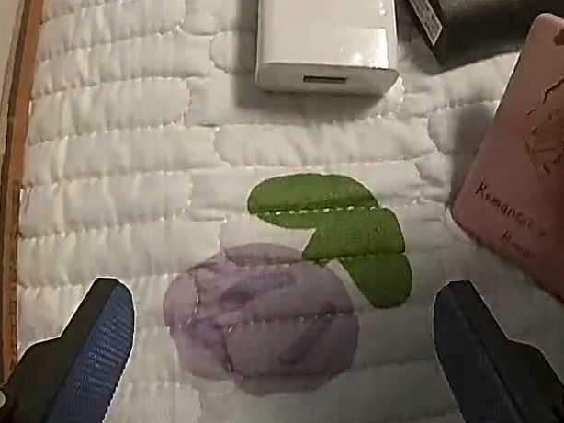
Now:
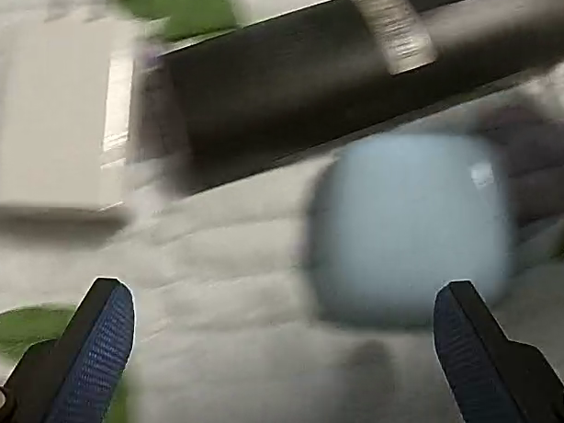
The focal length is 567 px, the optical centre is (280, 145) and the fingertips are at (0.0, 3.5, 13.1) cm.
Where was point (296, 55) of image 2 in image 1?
out of view
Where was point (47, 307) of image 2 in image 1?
[310, 175]
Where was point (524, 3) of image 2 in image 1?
out of view
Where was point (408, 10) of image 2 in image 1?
out of view
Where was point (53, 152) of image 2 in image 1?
[325, 20]
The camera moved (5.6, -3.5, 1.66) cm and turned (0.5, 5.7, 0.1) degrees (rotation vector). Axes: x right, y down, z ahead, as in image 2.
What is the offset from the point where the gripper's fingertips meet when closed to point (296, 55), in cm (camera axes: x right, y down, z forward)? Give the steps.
In image 1: out of view, so can't triangulate
Depth by eye ≈ 15.0 cm
Right of the camera = (x - centre x) * depth / focal length = (296 - 280) * 15.0 / 567 = 0.4 cm
Down from the camera = (y - centre y) * depth / focal length = (55 - 145) * 15.0 / 567 = -2.4 cm
From the fingertips = (right, down, depth) - fingertips = (0.4, -2.4, 15.0) - (0.0, 3.5, 13.1) = (0.4, -5.9, 1.9) cm
Would the fingertips close on that exact spot? no
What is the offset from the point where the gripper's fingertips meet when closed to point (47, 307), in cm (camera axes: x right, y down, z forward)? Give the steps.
In image 1: (310, 175)
Lens distortion: too large to triangulate
Depth by eye ≈ 14.0 cm
Right of the camera ≈ -6.3 cm
Down from the camera ≈ 4.4 cm
From the fingertips = (right, down, depth) - fingertips = (-6.3, 4.4, 14.0) - (0.0, 3.5, 13.1) = (-6.3, 0.9, 0.9) cm
Would the fingertips close on that exact spot? no
